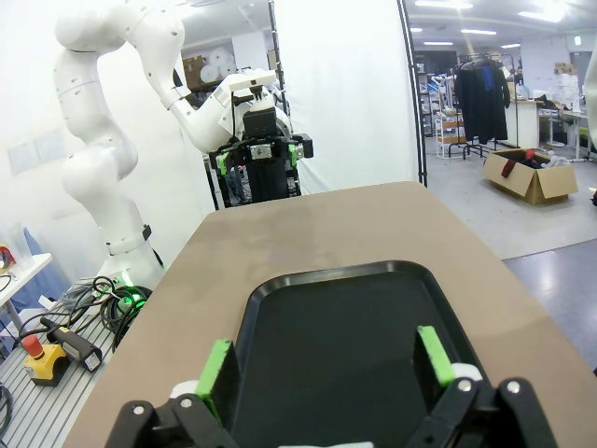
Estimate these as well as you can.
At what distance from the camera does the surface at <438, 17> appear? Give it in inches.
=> I'd say 179.4 in.
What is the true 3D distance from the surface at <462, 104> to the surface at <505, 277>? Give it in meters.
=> Roughly 4.341 m in a straight line.
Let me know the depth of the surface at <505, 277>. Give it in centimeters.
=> Somewhere near 42.1 cm.
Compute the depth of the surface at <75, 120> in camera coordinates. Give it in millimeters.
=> Roughly 579 mm.
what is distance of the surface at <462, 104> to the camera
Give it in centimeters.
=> Its depth is about 387.9 cm.
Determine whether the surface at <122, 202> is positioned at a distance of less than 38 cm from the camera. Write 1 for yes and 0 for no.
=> 0
